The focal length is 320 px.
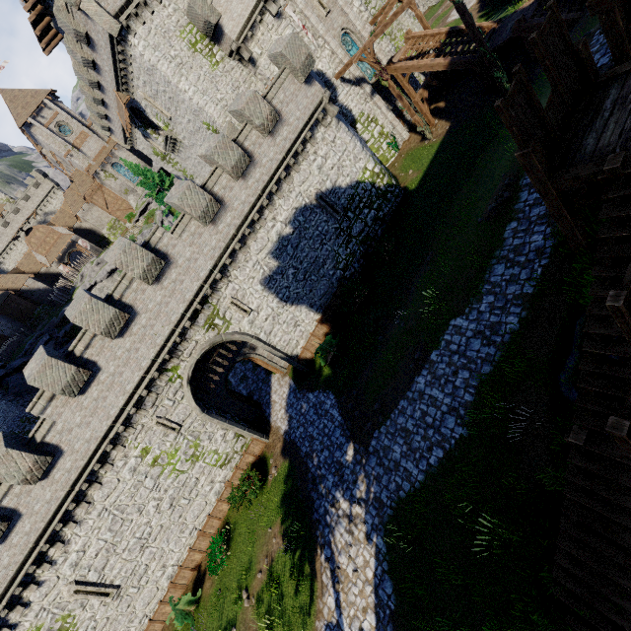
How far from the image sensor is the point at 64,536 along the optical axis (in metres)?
15.3

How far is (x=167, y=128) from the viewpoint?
94.8ft

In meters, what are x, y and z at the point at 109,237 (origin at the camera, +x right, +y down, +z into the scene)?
(-34.31, -13.08, 52.66)

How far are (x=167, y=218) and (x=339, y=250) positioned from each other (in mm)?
34115

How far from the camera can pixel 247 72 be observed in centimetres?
2409

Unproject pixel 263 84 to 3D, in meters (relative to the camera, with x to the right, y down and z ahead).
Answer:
(-4.05, -18.09, 24.69)

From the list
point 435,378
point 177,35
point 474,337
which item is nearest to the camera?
point 474,337

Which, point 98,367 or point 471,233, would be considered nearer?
point 471,233

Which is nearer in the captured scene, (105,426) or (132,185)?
(105,426)

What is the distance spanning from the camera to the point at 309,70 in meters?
17.7

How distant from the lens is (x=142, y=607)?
17.3 meters

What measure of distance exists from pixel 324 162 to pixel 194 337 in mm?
13212

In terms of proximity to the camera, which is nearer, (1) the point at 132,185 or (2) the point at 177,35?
(2) the point at 177,35

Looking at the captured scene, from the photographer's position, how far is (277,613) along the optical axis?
12.8m

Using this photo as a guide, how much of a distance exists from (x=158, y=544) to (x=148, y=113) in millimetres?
33165

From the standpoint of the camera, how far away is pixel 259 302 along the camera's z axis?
18656mm

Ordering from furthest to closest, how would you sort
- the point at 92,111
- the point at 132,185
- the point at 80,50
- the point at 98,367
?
the point at 132,185, the point at 92,111, the point at 80,50, the point at 98,367

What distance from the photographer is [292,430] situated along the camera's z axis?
60.3 ft

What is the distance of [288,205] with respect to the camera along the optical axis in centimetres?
1891

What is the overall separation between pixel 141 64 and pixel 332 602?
32.7m

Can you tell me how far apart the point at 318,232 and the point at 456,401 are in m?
13.2

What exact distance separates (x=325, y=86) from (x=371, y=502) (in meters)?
24.2

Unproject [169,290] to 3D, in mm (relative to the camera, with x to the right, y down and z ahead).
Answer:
(-7349, -1262, 15836)
